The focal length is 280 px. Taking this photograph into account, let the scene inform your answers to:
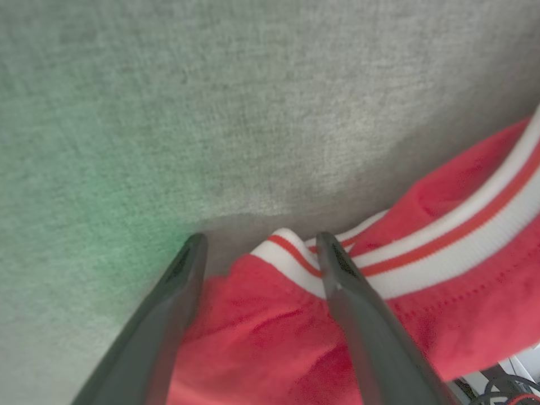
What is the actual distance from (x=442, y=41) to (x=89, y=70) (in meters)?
0.10

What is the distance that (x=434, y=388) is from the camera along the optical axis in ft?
0.17

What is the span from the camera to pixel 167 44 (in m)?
0.07

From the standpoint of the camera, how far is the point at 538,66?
10.4 cm

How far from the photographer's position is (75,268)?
9.8cm

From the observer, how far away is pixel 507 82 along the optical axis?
0.342ft

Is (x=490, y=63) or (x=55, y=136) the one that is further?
(x=490, y=63)

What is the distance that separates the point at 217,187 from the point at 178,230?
0.02 meters

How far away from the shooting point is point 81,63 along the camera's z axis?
65 millimetres

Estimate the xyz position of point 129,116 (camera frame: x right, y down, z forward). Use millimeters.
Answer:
(-38, -23, 74)

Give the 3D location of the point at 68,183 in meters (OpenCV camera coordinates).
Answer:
(-0.060, -0.006, 0.080)

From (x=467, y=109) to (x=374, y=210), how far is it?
5.2 centimetres

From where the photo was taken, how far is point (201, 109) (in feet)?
0.26

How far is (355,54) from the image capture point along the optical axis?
82mm

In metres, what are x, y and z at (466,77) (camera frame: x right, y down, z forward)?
(0.069, -0.044, 0.098)

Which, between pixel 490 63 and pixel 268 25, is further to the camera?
pixel 490 63

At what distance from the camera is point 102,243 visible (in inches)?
3.75

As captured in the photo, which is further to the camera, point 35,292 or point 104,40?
point 35,292

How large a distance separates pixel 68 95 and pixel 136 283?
0.245 ft

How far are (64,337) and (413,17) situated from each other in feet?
0.60

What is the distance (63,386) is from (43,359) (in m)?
0.03
